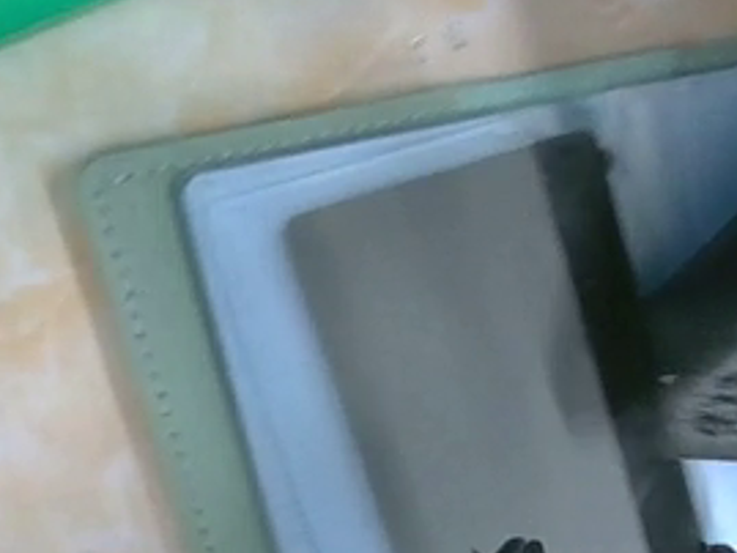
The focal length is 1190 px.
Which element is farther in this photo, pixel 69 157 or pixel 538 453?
pixel 538 453

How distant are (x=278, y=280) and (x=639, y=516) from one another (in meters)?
0.076

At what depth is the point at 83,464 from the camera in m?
0.177

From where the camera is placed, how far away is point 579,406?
0.202 meters

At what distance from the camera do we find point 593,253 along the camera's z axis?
0.203 meters

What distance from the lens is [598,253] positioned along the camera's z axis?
204 mm

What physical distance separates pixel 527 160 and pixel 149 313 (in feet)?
0.215

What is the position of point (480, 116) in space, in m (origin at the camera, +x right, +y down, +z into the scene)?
(0.019, -0.026, 0.197)

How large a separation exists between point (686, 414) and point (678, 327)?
0.077ft

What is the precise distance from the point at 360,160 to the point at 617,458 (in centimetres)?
6.8

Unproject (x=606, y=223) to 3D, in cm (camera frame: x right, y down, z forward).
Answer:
(4.1, -0.9, 20.4)

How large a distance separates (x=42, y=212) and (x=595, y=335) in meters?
0.089

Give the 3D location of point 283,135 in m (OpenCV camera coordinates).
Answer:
(-0.012, -0.021, 0.187)

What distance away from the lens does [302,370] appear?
187mm

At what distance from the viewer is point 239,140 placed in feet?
0.607

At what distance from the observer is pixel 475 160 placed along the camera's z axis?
7.75 inches

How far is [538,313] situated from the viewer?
0.656 ft

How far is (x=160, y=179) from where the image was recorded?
0.595 ft

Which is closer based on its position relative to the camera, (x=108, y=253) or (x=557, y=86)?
(x=108, y=253)

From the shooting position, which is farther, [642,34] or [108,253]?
[642,34]

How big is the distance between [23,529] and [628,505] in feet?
0.322
